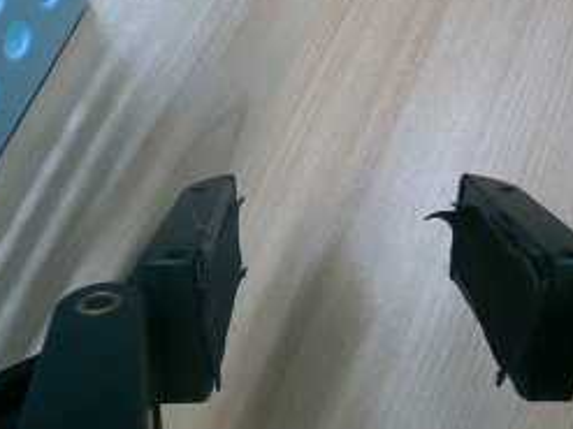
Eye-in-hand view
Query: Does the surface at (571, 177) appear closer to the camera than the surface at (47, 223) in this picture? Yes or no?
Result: no
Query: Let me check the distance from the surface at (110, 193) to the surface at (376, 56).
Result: 8.6 cm
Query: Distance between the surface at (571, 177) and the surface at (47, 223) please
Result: 15.1 cm
